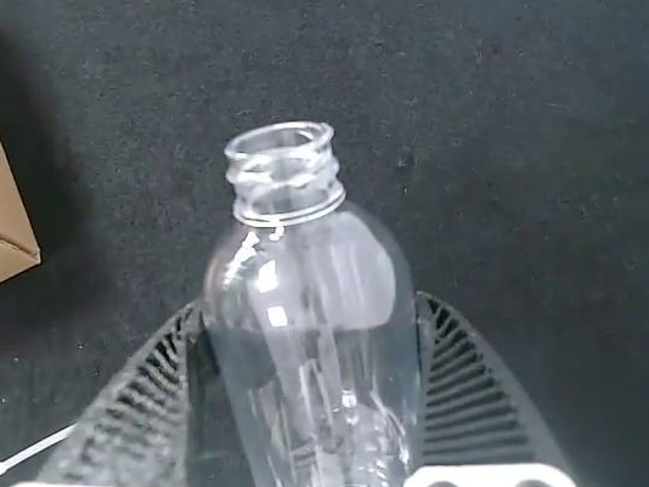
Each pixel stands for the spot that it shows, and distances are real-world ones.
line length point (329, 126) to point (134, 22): 5in
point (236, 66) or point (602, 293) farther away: point (236, 66)
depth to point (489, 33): 10in
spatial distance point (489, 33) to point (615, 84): 2in
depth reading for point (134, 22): 11in
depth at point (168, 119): 10in
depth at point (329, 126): 10in
